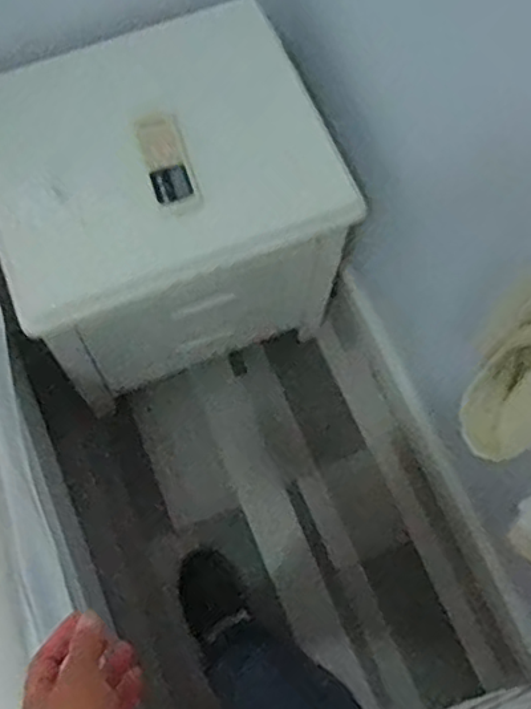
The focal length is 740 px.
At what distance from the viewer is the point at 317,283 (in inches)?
55.47

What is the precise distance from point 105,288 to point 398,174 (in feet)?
1.539

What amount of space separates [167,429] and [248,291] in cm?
30.0

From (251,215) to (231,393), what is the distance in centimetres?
50.8

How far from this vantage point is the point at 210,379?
1.398 metres

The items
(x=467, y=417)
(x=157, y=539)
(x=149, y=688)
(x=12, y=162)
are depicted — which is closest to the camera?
(x=467, y=417)

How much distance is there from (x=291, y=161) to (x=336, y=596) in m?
0.764

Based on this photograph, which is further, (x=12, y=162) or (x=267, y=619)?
(x=267, y=619)

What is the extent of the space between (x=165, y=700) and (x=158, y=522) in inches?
11.32

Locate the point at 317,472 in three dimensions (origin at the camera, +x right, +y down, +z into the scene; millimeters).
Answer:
(97, 220, 1401)

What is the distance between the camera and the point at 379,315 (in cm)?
132.2

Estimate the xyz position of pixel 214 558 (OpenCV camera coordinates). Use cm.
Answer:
(-8.8, 34.8, 127.3)

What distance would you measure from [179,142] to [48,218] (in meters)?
0.198

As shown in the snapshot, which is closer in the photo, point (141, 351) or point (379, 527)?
point (141, 351)

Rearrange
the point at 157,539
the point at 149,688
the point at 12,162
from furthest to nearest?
the point at 157,539 → the point at 149,688 → the point at 12,162

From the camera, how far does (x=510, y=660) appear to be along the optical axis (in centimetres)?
129.5

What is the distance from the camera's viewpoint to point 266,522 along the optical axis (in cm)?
134.9

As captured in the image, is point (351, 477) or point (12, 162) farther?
point (351, 477)

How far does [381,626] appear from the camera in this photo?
130.4 cm

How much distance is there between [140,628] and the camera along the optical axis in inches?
48.11

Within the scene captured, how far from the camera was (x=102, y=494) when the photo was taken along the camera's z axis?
1.302 m

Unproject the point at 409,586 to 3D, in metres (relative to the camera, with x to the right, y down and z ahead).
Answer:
(0.256, 0.413, 1.345)

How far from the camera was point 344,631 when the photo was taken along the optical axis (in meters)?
1.289
